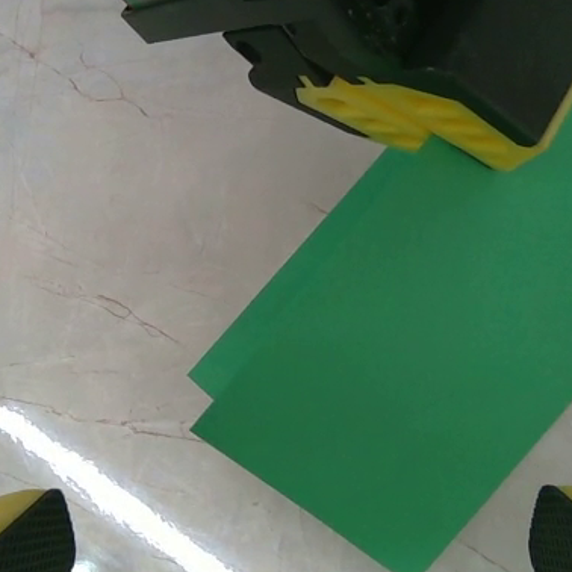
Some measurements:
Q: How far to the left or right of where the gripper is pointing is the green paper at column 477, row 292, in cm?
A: right by 4.8 centimeters
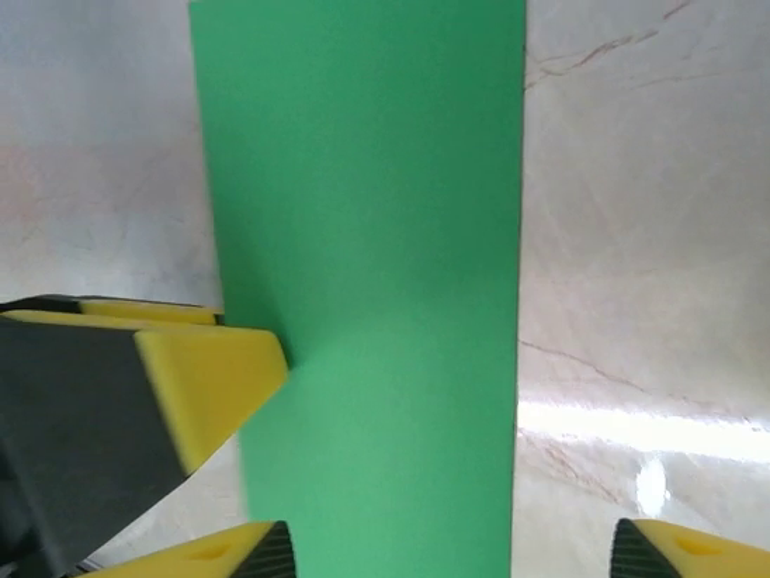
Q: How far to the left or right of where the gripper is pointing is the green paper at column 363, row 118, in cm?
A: left by 2.4 centimeters
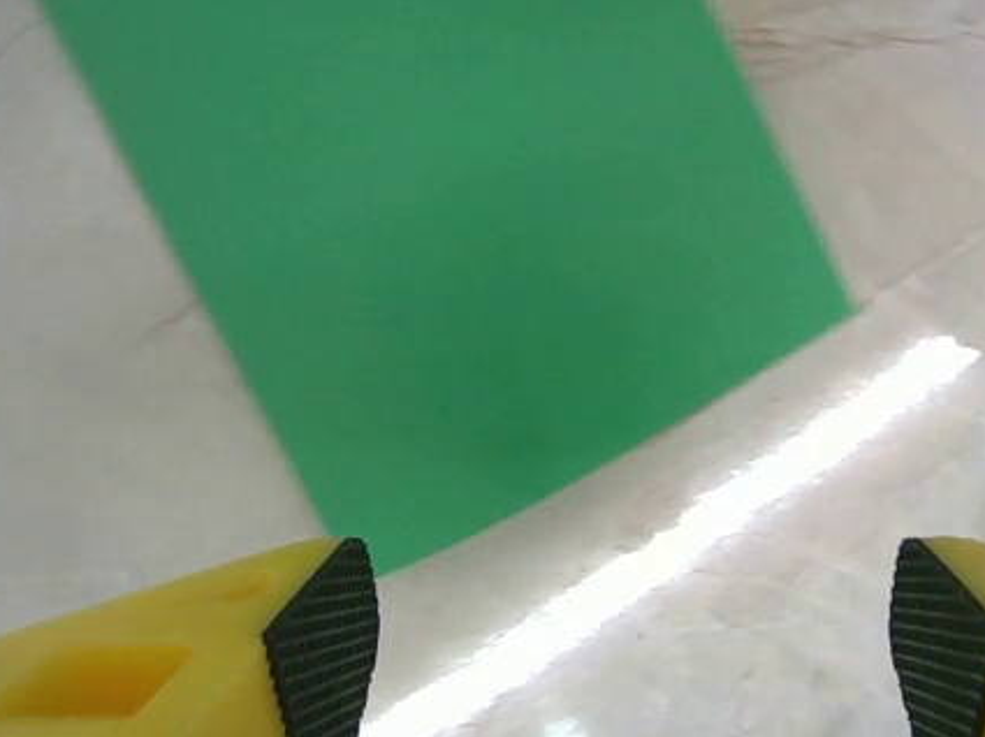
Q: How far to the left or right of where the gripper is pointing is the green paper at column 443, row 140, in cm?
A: left by 2.9 centimeters
